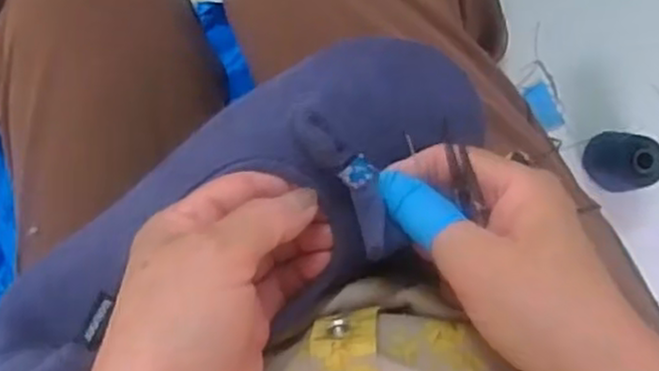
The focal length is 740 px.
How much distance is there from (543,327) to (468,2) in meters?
0.270

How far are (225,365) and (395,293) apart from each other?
0.344 feet

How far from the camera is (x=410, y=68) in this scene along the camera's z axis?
31.9 centimetres

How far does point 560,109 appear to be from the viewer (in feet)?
2.775

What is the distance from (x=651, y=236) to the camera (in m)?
0.857

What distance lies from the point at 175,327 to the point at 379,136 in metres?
0.120

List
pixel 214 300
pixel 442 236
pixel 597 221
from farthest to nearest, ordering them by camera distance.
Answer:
1. pixel 597 221
2. pixel 442 236
3. pixel 214 300

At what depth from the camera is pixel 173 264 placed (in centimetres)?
26.3

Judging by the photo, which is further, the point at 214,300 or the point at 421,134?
the point at 421,134

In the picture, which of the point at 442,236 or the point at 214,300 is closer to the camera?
the point at 214,300

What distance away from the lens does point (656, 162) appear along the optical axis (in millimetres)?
735

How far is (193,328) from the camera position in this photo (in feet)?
0.825

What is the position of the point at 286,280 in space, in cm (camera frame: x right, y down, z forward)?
(-2.0, 4.4, 34.2)

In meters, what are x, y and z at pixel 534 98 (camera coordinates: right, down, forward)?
(0.234, -0.100, 0.842)

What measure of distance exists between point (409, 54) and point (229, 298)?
133mm

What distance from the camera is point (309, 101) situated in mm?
321

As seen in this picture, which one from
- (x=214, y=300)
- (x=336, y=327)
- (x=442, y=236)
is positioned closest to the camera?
(x=214, y=300)

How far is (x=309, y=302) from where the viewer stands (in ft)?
1.108

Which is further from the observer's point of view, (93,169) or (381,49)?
(93,169)

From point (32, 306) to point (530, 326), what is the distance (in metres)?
0.227

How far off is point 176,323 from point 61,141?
0.576ft

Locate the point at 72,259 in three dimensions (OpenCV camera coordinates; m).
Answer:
(-0.122, 0.035, 0.354)

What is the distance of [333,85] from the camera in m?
0.319
